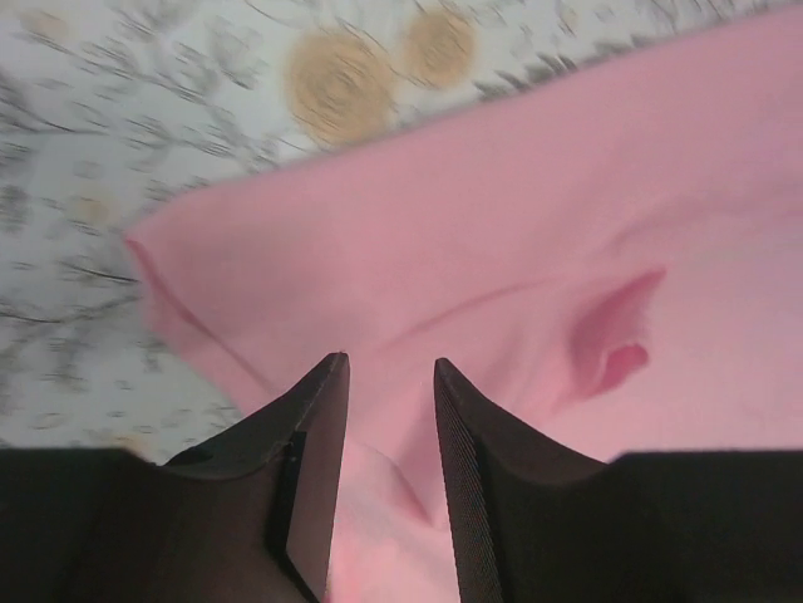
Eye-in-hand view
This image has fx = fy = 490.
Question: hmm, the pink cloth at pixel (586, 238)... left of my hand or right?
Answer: Right for the pink cloth at pixel (586, 238).

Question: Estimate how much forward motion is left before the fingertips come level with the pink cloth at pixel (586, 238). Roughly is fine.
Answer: 4 in forward.

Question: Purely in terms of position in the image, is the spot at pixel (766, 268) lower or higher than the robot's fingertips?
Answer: In the image, the spot at pixel (766, 268) appears higher than the robot's fingertips.

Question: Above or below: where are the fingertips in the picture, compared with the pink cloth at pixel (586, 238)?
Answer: The fingertips appear below the pink cloth at pixel (586, 238) in the picture.

